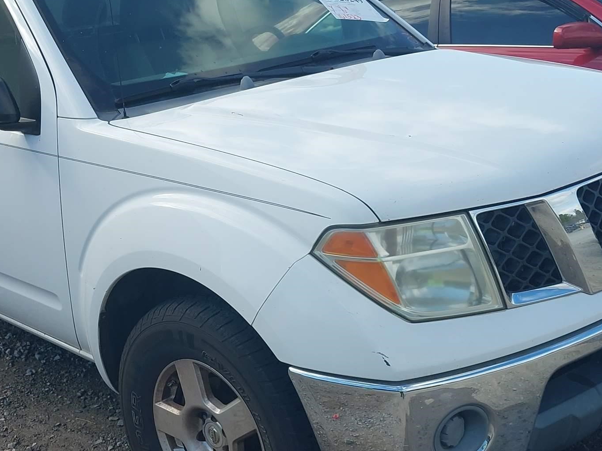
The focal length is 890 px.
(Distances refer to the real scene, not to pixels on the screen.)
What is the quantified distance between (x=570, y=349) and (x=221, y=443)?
1003 mm

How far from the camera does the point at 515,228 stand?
227cm

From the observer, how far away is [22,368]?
4.10 metres

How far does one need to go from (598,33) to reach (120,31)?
3072mm

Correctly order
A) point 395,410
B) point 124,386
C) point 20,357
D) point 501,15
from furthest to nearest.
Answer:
point 501,15 → point 20,357 → point 124,386 → point 395,410

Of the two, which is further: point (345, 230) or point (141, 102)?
point (141, 102)

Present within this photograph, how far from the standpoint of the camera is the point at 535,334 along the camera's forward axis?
2191 millimetres

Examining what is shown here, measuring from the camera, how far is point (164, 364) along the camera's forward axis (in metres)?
2.62

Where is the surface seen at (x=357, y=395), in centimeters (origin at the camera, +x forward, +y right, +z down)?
(213, 13, 40)

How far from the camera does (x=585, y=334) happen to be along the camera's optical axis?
2269 mm

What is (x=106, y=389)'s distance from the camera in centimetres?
389

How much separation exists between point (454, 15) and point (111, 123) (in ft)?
11.6

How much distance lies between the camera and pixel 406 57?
348 centimetres

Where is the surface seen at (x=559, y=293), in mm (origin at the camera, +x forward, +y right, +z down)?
(2287, 640, 170)

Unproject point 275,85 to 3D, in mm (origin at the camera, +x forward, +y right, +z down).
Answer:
(3067, -88, -476)

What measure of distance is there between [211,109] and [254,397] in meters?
0.97

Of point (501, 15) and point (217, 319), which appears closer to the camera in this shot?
point (217, 319)

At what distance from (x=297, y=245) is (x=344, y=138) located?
42 cm

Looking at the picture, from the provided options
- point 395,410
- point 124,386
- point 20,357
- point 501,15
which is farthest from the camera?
point 501,15

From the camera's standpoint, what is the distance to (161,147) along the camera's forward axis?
2562mm

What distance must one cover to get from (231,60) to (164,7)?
33cm

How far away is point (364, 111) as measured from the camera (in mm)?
2717
